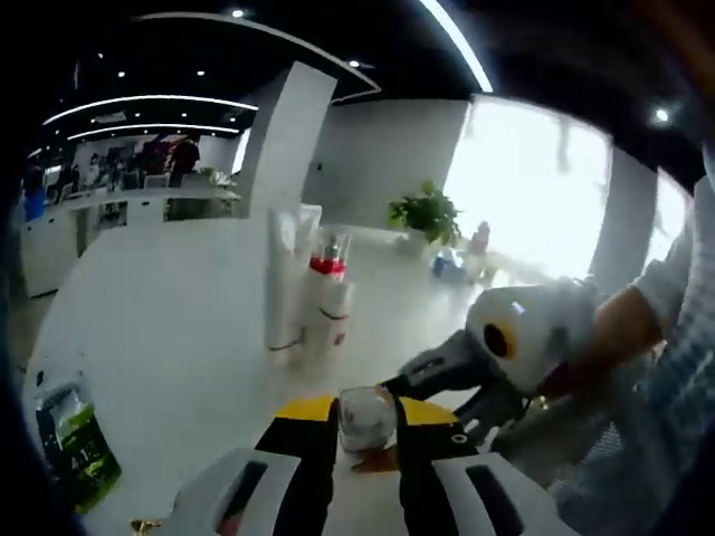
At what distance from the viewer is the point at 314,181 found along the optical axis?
10.592 ft

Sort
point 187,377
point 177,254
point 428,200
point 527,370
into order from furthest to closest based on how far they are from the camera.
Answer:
point 428,200 → point 177,254 → point 187,377 → point 527,370

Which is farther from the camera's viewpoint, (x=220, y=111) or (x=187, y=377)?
(x=220, y=111)

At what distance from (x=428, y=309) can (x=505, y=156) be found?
2.108 meters

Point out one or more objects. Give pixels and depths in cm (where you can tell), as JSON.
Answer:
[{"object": "white table", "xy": [168, 324], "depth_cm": 25.1}, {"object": "striped sleeve", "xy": [698, 302]}, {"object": "green packet", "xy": [73, 441]}]

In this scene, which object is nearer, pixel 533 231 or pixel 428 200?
pixel 428 200

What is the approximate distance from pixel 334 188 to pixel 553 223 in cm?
270.8

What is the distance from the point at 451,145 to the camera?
2021 millimetres

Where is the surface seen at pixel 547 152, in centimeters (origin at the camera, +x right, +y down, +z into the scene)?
(164.9, -125.8, 141.9)

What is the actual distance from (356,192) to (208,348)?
2.914m

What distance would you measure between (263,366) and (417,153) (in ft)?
8.718

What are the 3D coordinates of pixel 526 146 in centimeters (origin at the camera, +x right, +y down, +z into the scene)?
(148.6, -133.8, 154.3)

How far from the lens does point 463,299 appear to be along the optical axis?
2.263 ft

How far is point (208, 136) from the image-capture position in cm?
315.9

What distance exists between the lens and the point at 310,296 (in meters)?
0.257

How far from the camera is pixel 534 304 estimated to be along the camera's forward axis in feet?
0.389

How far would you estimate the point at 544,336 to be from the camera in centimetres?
10.9

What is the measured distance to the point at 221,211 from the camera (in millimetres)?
2496
